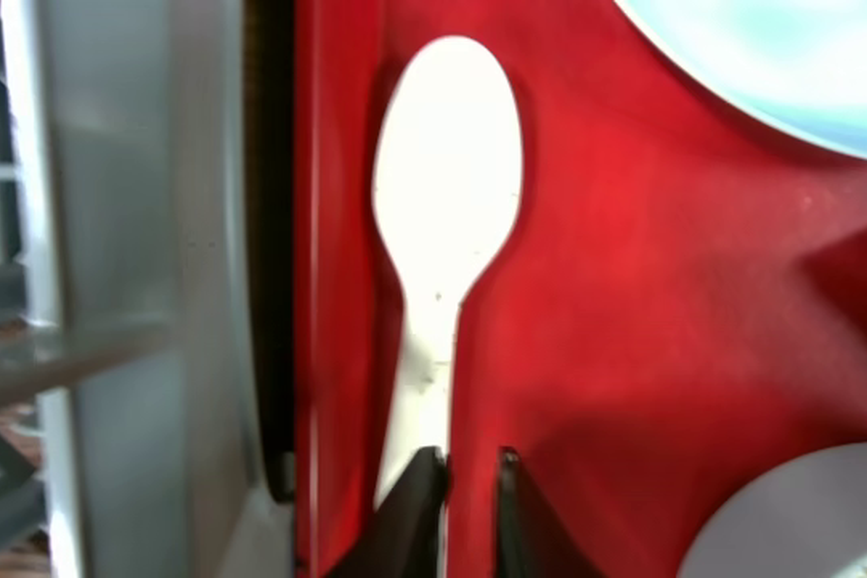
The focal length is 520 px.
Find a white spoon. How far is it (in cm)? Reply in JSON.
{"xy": [448, 177], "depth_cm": 11.0}
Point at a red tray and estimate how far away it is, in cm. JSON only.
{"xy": [631, 289], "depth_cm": 12.9}
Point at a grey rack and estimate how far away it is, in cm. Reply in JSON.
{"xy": [132, 289], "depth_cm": 7.4}
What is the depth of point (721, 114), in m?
0.122
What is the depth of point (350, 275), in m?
0.114
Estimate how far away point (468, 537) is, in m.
0.139
